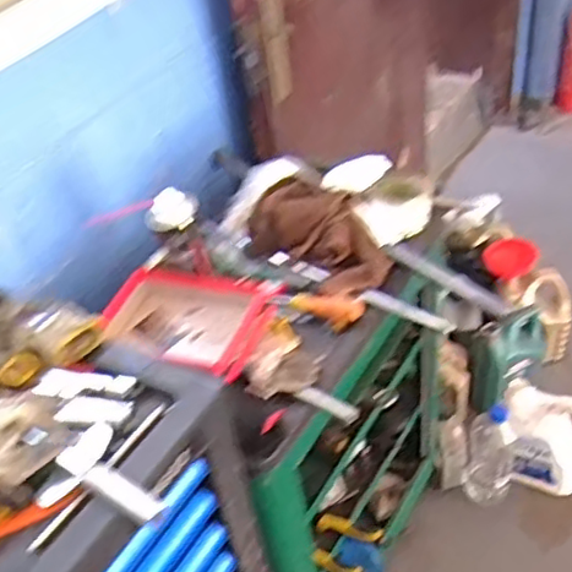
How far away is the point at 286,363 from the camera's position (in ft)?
3.463

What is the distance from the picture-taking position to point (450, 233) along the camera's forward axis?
7.175 ft

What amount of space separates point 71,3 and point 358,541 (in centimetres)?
99.5

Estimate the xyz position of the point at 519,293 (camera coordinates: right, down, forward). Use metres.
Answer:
(0.629, 0.028, 2.006)

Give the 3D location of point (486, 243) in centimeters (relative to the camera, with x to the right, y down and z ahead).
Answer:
(55.5, -10.8, 208.5)

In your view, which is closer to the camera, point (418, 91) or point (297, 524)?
point (297, 524)

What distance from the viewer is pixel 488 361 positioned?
6.412 ft

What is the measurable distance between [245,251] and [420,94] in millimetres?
1165

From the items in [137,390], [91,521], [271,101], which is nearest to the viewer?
[91,521]

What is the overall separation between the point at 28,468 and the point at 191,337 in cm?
41.1

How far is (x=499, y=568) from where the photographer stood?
1.558 meters

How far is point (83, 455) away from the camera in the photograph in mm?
736

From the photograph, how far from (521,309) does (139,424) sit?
56.55 inches

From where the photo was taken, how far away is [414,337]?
1448 mm

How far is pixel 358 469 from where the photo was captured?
1.472 meters

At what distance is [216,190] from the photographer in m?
1.515

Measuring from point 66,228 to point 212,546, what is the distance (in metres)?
0.587

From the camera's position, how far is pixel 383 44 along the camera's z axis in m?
1.923

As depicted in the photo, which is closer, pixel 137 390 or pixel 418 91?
pixel 137 390

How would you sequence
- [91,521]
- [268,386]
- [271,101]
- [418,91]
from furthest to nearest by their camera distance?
[418,91]
[271,101]
[268,386]
[91,521]

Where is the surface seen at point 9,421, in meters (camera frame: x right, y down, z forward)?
(-0.284, 0.142, 0.761)

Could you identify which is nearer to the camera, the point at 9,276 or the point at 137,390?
the point at 137,390

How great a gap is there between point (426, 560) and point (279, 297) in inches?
29.55
